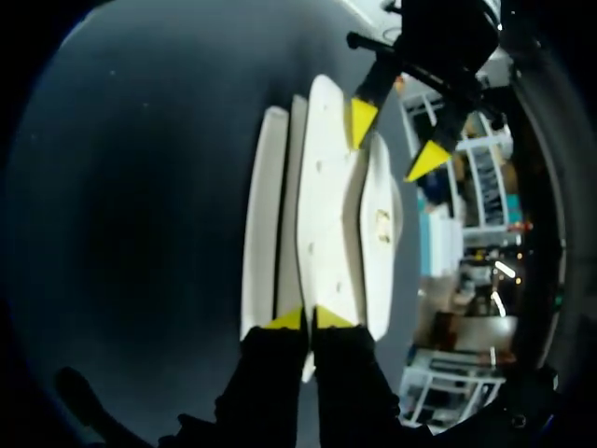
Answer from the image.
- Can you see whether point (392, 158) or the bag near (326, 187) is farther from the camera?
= point (392, 158)
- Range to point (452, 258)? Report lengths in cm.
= 130.0
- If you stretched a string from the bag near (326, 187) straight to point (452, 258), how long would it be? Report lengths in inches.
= 66.2
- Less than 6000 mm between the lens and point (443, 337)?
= Yes.
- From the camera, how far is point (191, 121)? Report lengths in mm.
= 106
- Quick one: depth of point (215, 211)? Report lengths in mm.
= 120
